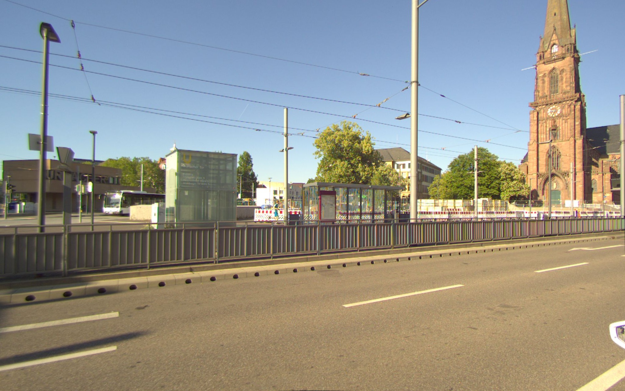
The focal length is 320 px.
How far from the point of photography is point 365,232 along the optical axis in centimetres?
993

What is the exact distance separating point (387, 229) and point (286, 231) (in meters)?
3.61

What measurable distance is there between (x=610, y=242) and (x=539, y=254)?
691 centimetres

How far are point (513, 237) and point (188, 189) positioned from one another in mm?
16190

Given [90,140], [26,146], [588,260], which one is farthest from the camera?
[90,140]

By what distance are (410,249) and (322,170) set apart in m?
65.4

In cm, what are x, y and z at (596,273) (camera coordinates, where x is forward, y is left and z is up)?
(749, -658, -169)

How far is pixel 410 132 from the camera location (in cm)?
1129

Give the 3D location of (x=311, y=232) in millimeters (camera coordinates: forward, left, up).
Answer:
(8959, 87, -917)

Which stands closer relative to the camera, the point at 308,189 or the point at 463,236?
the point at 463,236

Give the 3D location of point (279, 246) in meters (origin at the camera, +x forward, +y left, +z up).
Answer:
(8.41, 0.94, -1.22)

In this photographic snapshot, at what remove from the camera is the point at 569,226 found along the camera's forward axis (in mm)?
17343

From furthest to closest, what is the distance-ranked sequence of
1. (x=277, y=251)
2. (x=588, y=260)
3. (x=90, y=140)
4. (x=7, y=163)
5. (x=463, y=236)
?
1. (x=7, y=163)
2. (x=90, y=140)
3. (x=463, y=236)
4. (x=588, y=260)
5. (x=277, y=251)

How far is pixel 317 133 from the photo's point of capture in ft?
253

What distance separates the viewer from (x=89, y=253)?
6.35m

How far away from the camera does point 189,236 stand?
24.0ft

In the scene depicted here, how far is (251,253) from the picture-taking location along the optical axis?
26.4 feet

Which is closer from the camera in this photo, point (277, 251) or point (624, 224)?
point (277, 251)

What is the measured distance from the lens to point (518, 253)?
10718 millimetres

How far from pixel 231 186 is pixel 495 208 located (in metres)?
33.0

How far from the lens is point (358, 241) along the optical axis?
983cm

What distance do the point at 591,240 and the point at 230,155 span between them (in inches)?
764

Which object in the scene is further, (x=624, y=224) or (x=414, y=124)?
(x=624, y=224)
